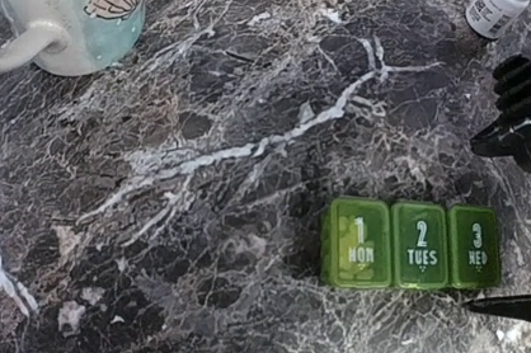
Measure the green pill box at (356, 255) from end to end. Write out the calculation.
True size ≈ 3.9 cm
Opposite edges: (356, 198), (356, 287)
Size in the image = 287 - 198 = 89 px
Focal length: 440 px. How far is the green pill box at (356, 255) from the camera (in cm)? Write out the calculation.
Depth = focal length · true size / size in the image = 440 · 3.9 / 89 = 19.3 cm
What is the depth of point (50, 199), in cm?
18.6
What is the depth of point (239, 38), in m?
0.24
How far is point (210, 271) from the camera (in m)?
0.19
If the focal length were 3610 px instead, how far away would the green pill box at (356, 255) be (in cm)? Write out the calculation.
Depth = focal length · true size / size in the image = 3610 · 3.9 / 89 = 158.2 cm
